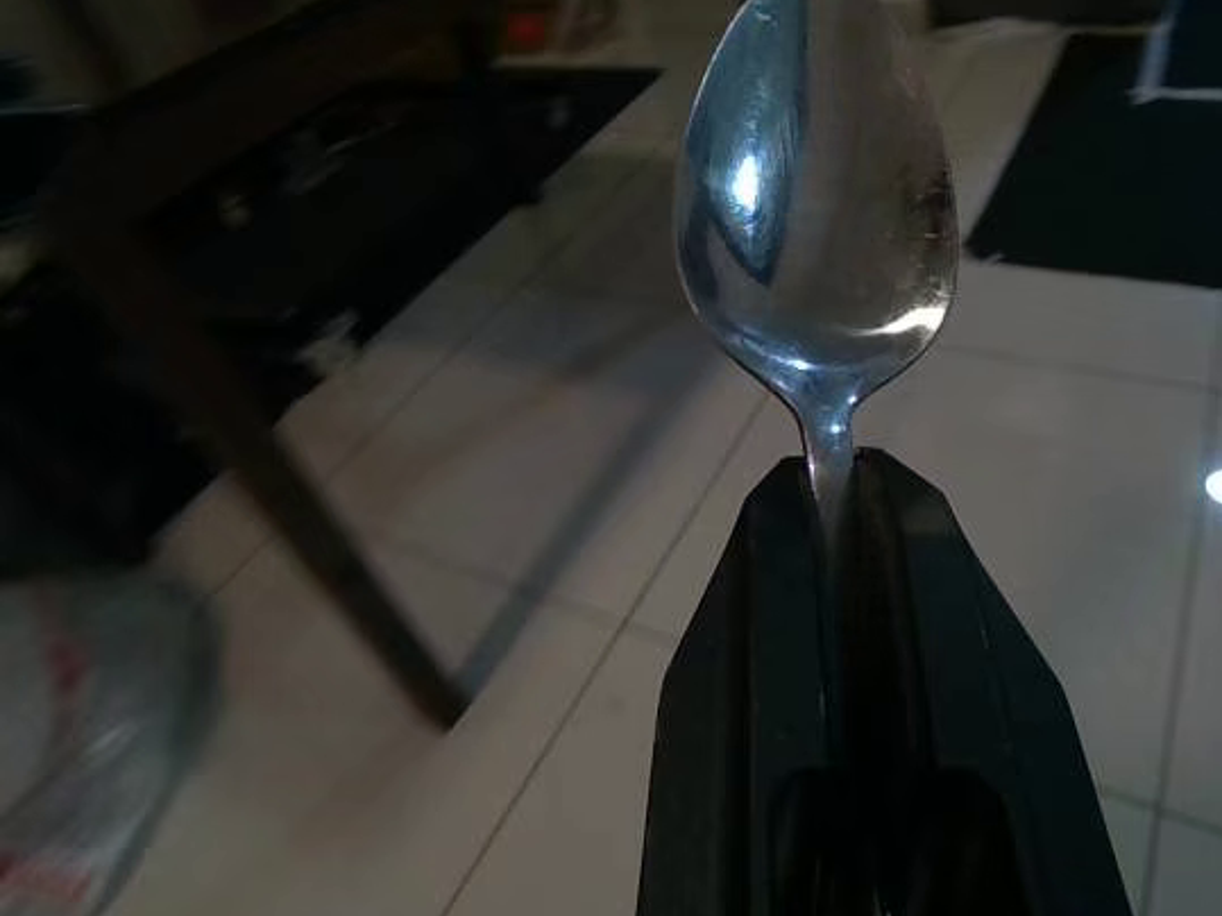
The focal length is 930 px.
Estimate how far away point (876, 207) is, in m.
0.121
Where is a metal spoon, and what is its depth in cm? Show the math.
Location: (812, 193)
Opposite edges: (684, 288), (954, 239)
Size in pixels = √((954 - 684)² + (288 - 239)²) = 274 px
Physical size ≈ 3.8 cm
Distance from the camera = focal length · physical size / size in pixels = 930 · 3.8 / 274 = 12.9 cm
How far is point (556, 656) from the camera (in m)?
0.980
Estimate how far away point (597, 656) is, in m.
0.970
